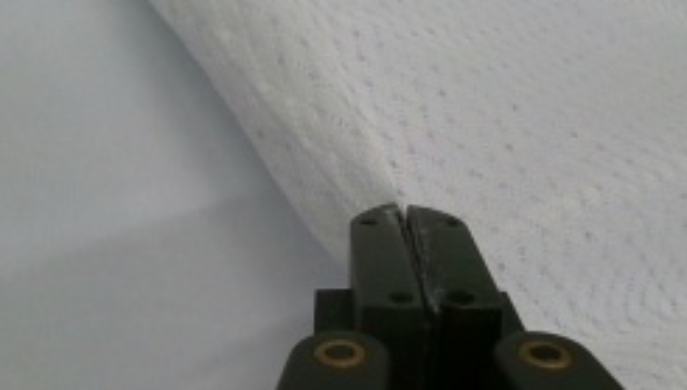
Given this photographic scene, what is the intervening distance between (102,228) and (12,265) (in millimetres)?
19

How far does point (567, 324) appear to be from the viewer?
16.4 centimetres

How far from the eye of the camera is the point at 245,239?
0.459 feet

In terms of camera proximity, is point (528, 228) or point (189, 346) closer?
point (189, 346)

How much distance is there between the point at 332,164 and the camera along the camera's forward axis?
0.465 ft

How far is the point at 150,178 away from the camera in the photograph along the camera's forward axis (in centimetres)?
13.8

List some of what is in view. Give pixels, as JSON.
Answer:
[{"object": "mesh", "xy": [615, 93]}]

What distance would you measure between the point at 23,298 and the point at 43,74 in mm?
53

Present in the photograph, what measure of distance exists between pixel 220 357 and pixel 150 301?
1.9 cm

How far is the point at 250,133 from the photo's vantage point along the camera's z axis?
14.4cm

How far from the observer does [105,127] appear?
0.140 meters

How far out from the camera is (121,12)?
0.154 m

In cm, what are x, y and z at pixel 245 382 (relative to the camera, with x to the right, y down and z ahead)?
(-2.1, 3.9, 12.5)

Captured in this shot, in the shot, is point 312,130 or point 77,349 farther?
point 312,130

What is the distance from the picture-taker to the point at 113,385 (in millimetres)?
115

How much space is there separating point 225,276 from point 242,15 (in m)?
0.063

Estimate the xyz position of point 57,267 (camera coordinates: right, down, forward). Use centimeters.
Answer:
(-5.8, 1.5, 12.2)

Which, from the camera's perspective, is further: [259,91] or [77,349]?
[259,91]
